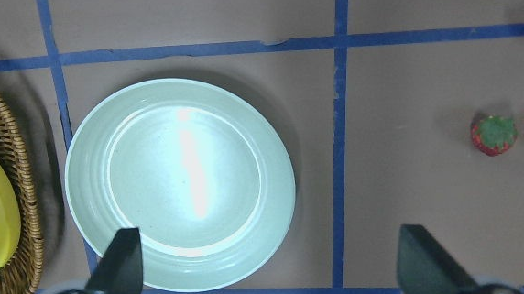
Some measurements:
What distance lies between the plate at pixel (174, 159) and the tips of the gripper, in cm? Answer: About 22.6 centimetres.
Sideways distance, fingertips to the strawberry at pixel (494, 134), in cm? Answer: 18.0 centimetres to the right.
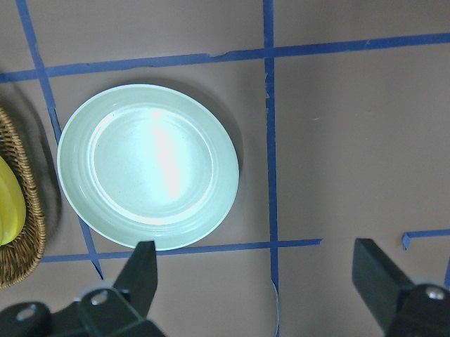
What distance lies between the plate at pixel (149, 170) and the tips of the gripper, in cm? Answer: About 24.6 centimetres.
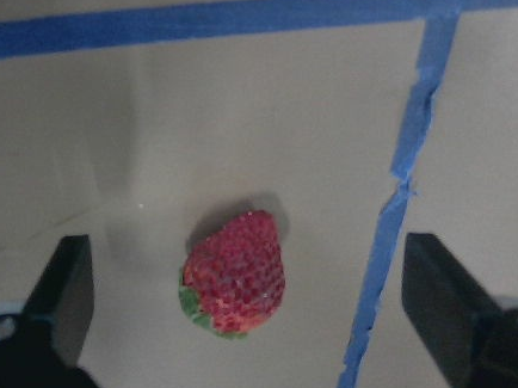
What distance lies between the strawberry at pixel (233, 276) and the tips of the gripper, in cm? Answer: About 0.9 centimetres.
